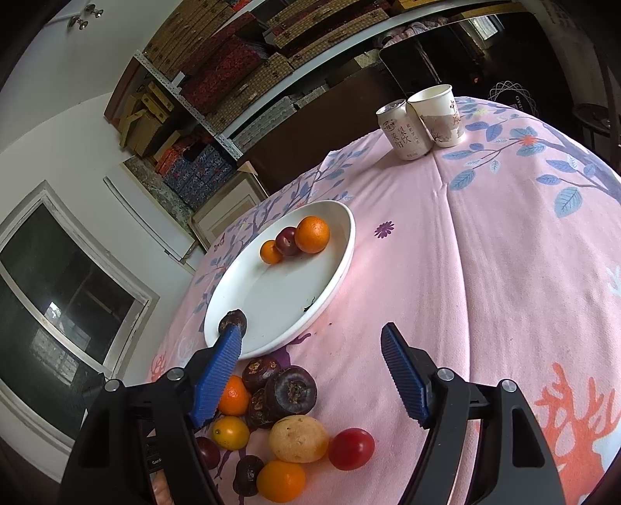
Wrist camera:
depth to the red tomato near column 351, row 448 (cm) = 11.1
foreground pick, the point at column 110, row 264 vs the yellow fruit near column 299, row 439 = yellow fruit near column 299, row 439
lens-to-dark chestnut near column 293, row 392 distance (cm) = 16.8
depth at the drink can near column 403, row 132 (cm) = 29.1
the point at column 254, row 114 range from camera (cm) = 102.9
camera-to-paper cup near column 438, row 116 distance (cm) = 24.5
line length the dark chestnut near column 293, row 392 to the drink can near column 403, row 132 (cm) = 34.9
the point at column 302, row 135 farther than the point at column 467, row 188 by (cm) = 83.1
